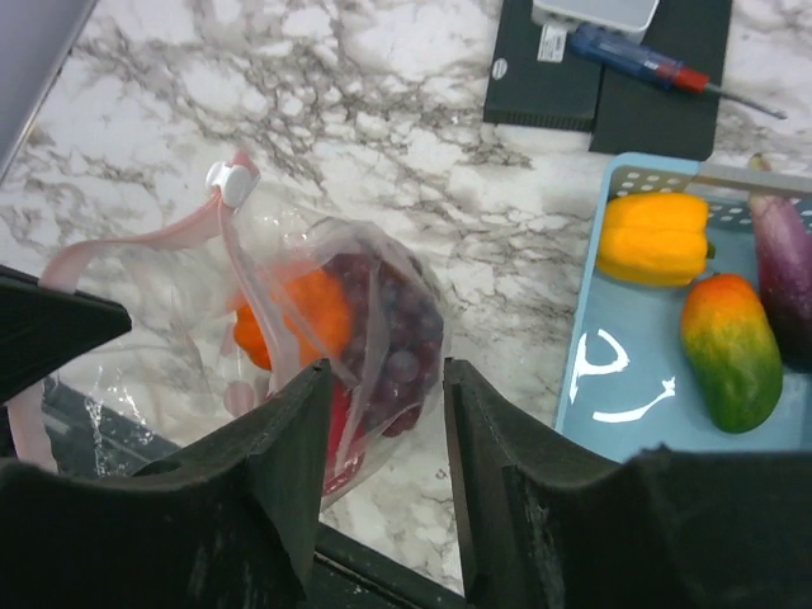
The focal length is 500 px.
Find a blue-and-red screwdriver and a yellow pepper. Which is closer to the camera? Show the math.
Blue-and-red screwdriver: at (593, 43), depth ≈ 44.0 cm
Yellow pepper: at (652, 244), depth ≈ 37.6 cm
Depths: 37.6 < 44.0
Closer to the camera: yellow pepper
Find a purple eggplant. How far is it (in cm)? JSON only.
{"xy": [782, 237], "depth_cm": 36.0}
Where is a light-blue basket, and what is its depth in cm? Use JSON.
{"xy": [629, 399], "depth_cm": 42.0}
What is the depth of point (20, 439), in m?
0.216
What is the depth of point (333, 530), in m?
0.444
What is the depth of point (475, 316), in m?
0.455
